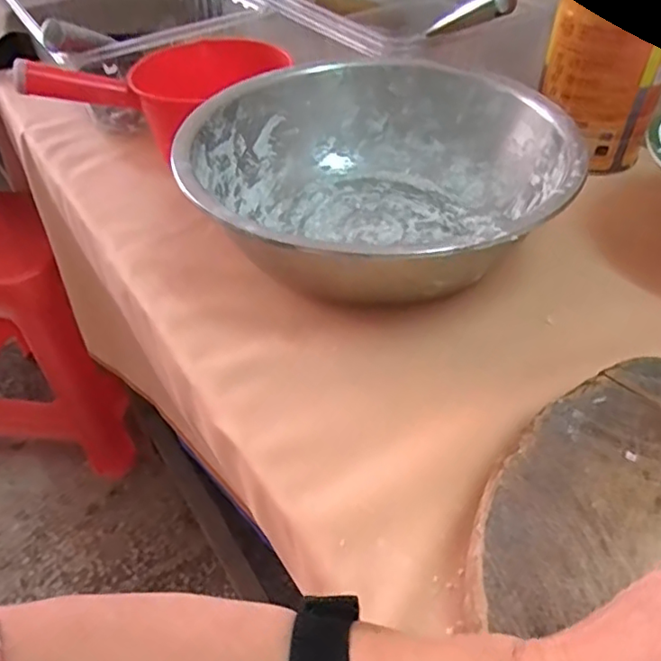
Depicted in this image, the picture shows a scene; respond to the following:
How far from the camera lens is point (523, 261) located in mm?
516

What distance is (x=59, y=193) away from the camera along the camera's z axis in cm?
69.4

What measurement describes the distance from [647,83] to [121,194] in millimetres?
560

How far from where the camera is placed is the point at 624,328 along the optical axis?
48.8 centimetres

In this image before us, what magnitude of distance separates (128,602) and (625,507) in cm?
26.0

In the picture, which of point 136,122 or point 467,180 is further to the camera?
point 136,122

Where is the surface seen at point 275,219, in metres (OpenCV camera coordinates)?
(-0.057, -0.114, 0.606)

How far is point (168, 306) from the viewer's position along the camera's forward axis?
0.518m

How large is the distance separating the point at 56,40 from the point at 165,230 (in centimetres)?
25.8

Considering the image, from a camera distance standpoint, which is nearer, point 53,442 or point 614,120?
point 614,120

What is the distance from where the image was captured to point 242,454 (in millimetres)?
408

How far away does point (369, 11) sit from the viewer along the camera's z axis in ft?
2.844

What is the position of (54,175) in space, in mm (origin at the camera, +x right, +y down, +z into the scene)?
(-333, -187, 710)

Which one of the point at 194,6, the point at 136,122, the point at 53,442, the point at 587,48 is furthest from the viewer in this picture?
the point at 53,442

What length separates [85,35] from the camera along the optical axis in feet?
2.166

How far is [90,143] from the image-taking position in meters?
0.739

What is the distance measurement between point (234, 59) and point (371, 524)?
0.581 m

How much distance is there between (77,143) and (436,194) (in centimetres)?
45.1

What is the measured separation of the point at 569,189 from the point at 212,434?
323mm

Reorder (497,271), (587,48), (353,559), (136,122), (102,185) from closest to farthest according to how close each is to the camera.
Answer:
(353,559)
(497,271)
(587,48)
(102,185)
(136,122)

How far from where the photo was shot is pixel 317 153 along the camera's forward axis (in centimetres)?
65.6

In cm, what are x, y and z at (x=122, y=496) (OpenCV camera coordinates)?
(-43.1, 34.4, 121.8)
